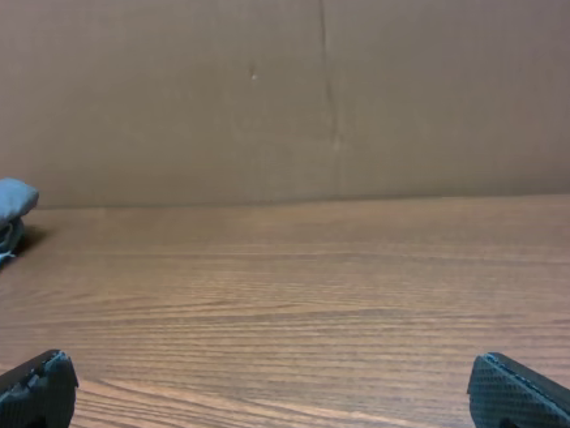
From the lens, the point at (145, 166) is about 27.6 in away.
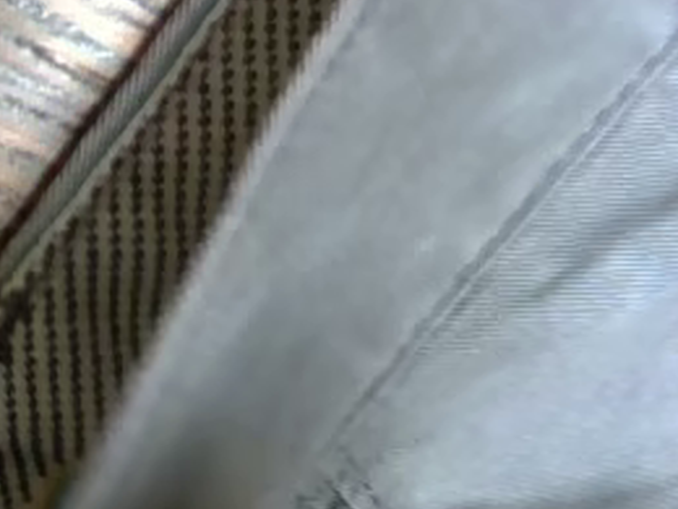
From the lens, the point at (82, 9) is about 2.8 in away.
